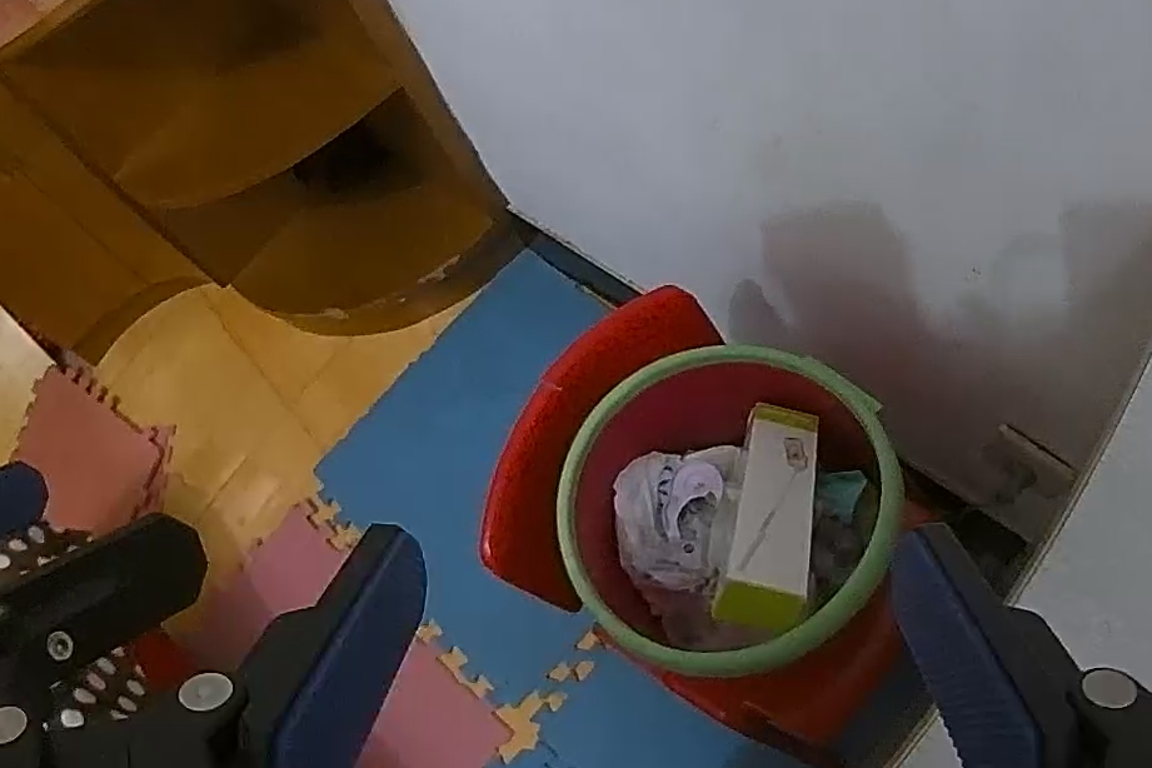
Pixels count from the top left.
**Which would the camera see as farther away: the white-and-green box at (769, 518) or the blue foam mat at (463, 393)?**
the blue foam mat

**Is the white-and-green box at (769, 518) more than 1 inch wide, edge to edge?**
yes

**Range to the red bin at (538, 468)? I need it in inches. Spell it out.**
twenty-two inches

